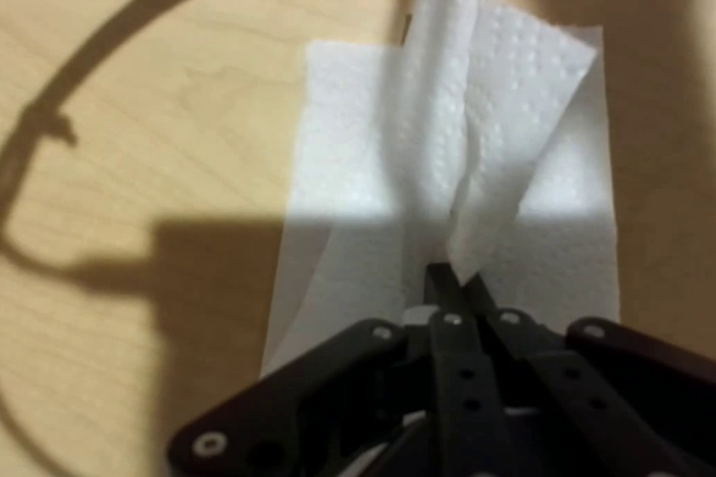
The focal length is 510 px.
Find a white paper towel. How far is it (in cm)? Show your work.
Location: (430, 146)
Endpoints: (292, 189), (609, 166)
Size in the image = sqrt((609 - 292)^2 + (189 - 166)^2) = 318 px
Real size: about 10.8 cm
Depth = focal length * real size / size in the image = 510 * 10.8 / 318 = 17.3 cm
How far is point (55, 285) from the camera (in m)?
0.182
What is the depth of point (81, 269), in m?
0.181
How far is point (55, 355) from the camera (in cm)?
18.4
